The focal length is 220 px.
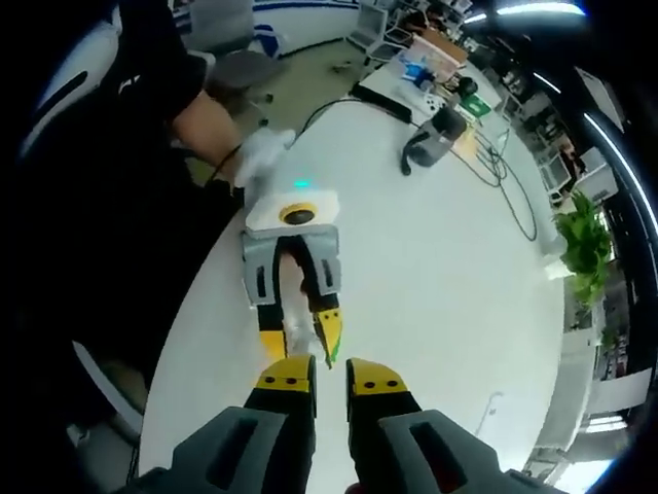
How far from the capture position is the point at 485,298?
0.367m

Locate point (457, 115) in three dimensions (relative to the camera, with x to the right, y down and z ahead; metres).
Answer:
(0.216, -0.253, 0.296)

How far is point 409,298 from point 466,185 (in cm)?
34.8

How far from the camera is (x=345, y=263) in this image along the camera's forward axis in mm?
287

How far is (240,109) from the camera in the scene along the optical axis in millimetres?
1200

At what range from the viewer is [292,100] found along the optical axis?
139.8 centimetres

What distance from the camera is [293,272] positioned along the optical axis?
0.262m

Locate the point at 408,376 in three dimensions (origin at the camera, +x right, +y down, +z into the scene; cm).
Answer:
(10.1, 17.6, 26.9)

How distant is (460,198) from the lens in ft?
1.396

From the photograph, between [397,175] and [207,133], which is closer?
[207,133]

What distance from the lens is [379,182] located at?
13.80 inches

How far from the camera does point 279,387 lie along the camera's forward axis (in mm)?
73

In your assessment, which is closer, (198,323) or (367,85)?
(198,323)

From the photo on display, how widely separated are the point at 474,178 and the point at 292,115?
1.373m

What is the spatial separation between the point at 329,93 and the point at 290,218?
6.544ft

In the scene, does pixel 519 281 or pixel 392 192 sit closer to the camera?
pixel 392 192

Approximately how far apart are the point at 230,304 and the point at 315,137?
293mm

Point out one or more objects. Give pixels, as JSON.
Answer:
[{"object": "bottle", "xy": [300, 330]}, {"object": "plant", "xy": [587, 247]}]
